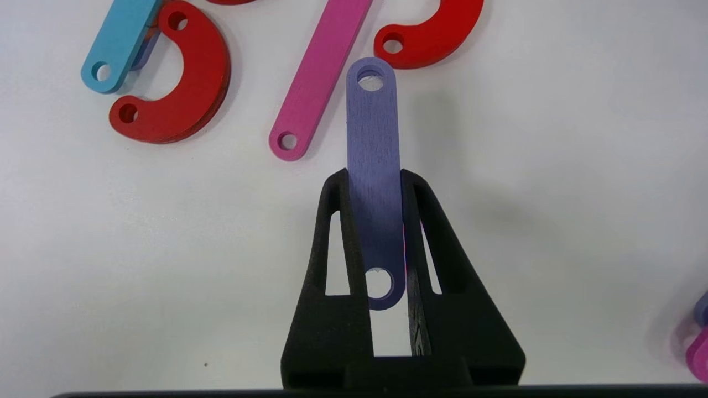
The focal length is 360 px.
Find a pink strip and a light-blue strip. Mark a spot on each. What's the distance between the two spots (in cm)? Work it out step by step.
Pink strip: at (318, 78), depth ≈ 16.7 cm
Light-blue strip: at (119, 44), depth ≈ 16.9 cm
Offset across the image ≈ 9.7 cm
Depth offset = 16.9 − 16.7 = 0.2 cm
Total distance = √(offset across the image² + depth offset²) = √(9.7² + 0.2²) = 9.7 cm
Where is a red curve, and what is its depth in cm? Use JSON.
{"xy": [431, 33], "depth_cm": 16.5}
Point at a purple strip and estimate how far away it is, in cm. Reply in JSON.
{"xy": [372, 139], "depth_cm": 12.2}
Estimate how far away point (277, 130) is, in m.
0.17
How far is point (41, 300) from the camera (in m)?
0.17
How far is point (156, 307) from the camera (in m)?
0.17
